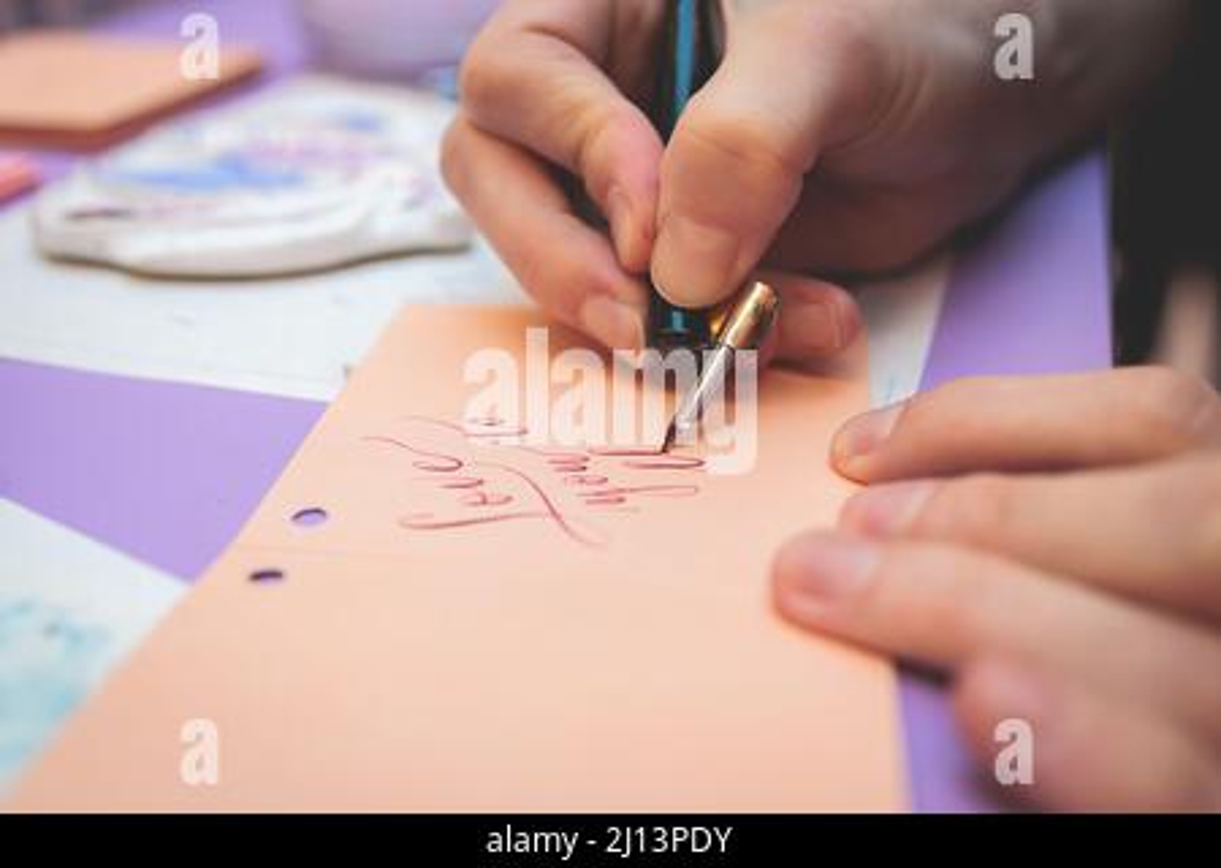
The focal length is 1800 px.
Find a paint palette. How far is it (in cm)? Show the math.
Location: (267, 188)
Endpoints: (33, 221), (435, 161)
Size in the image = sqrt((435 - 33)**2 + (221 - 161)**2) = 406 px
True size ~ 11.5 cm
Depth = focal length * true size / size in the image = 1800 * 11.5 / 406 = 51.0 cm
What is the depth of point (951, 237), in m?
0.492
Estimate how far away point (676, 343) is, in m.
0.417
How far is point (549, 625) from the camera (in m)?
0.333
